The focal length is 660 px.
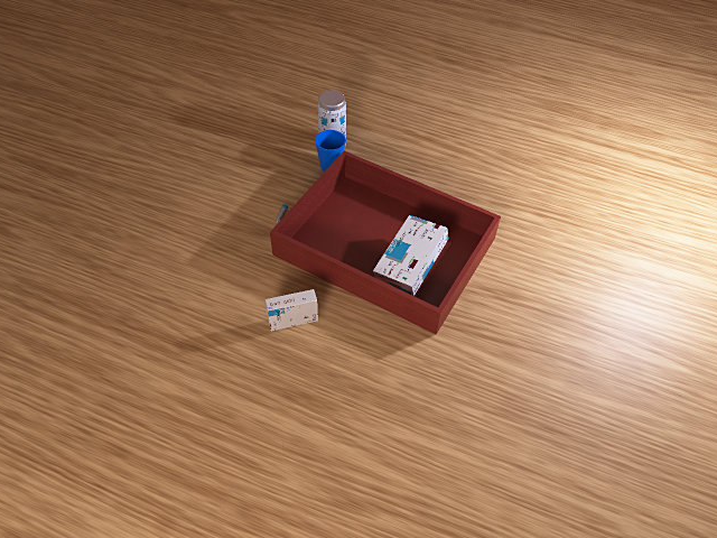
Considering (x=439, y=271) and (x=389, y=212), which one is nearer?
(x=439, y=271)

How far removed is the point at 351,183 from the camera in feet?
5.224

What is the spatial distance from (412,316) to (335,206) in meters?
0.359

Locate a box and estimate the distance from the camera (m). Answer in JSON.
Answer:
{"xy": [411, 254], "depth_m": 1.367}

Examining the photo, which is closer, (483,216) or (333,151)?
(483,216)

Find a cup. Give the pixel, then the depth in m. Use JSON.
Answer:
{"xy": [329, 144], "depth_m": 1.614}

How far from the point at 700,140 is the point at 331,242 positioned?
1032 mm

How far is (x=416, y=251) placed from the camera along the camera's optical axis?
1.370m

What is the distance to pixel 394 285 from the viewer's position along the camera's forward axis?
136.0cm

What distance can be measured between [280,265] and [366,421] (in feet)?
1.340

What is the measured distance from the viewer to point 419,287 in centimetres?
140.2

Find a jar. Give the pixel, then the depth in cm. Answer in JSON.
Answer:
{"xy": [332, 112], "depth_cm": 156.2}

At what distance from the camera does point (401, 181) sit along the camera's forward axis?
1510 mm

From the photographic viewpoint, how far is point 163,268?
1423 mm

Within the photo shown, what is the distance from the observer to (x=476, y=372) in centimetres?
128.0

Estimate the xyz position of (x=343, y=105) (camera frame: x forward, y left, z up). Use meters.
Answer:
(1.567, 0.036, 0.386)

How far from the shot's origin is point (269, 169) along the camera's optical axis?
1619 millimetres

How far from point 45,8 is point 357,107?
1.050m

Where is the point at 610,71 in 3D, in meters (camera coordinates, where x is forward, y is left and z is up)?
(1.907, -0.730, 0.574)

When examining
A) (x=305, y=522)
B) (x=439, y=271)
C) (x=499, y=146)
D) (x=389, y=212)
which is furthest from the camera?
(x=499, y=146)
